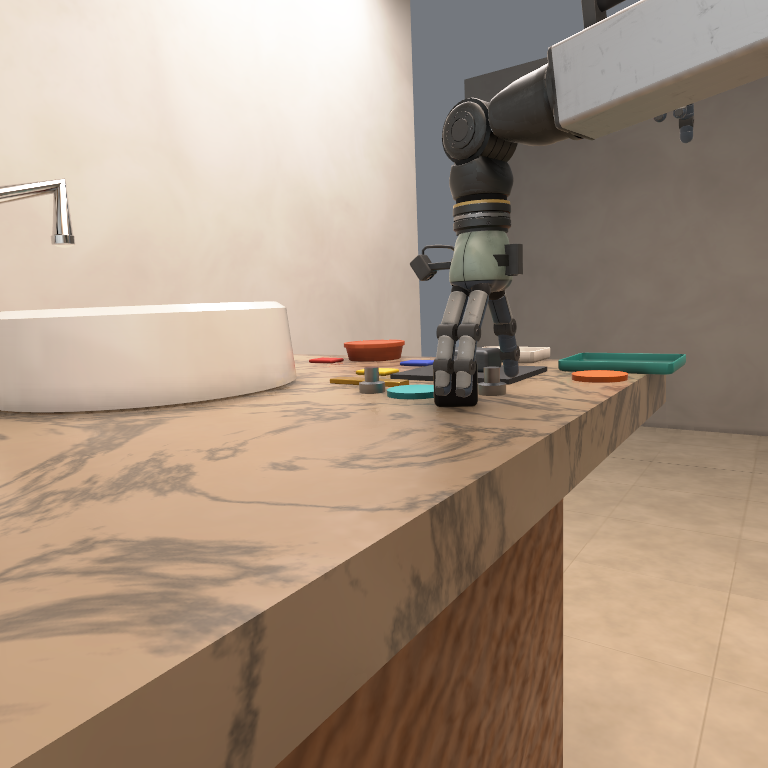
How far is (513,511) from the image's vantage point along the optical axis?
0.46 m

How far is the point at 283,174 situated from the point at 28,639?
220.5cm

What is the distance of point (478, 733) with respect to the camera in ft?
2.44

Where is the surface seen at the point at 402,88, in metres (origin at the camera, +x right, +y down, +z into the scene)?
(0.090, -1.435, 2.868)

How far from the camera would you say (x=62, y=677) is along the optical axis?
20.1cm

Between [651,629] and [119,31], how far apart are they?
229.1 centimetres

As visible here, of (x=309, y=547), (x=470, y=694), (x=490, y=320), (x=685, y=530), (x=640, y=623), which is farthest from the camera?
(x=490, y=320)

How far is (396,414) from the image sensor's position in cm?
64.5

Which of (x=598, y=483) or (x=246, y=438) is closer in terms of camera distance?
(x=246, y=438)

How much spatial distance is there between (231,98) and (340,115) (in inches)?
23.93

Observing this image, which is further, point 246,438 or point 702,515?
point 702,515

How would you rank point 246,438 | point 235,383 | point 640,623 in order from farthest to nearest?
point 640,623 > point 235,383 > point 246,438

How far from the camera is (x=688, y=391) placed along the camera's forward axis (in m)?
4.10

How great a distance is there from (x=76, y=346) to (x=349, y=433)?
1.268 feet

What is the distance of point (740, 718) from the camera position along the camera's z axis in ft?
4.42

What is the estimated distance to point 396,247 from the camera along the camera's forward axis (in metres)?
2.89

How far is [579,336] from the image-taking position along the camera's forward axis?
4.47m

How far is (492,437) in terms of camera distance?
52.1 centimetres

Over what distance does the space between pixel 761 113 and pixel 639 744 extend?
3855 millimetres

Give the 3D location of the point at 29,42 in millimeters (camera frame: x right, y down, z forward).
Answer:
(-887, -854, 1478)

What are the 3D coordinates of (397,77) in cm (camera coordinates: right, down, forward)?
(6.5, -146.8, 282.9)

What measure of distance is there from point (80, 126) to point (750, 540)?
2.68 m

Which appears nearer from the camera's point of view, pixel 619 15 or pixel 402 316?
pixel 619 15
